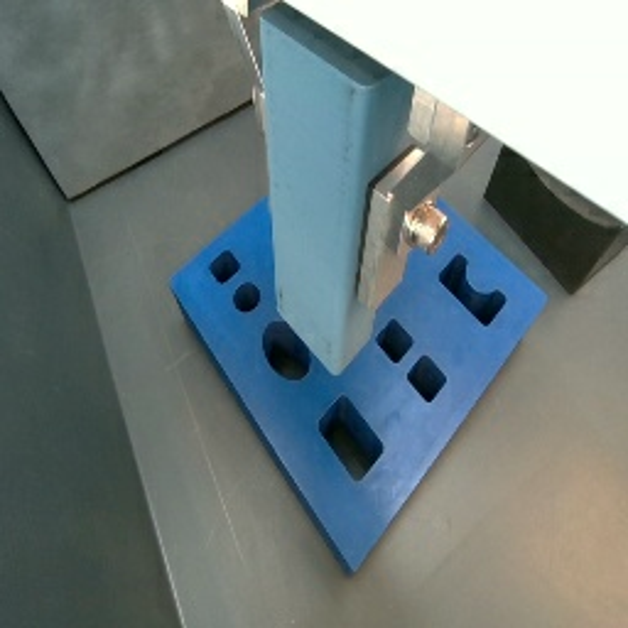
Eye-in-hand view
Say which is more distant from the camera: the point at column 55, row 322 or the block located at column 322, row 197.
the point at column 55, row 322
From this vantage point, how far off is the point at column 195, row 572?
29 centimeters
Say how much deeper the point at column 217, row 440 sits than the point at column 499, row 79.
26 centimeters
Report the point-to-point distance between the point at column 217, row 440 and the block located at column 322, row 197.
24 centimeters
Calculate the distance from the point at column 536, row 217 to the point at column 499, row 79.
37 centimeters
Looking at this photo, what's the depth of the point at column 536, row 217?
38 centimeters
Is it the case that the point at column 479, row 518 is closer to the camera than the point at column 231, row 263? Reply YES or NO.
YES
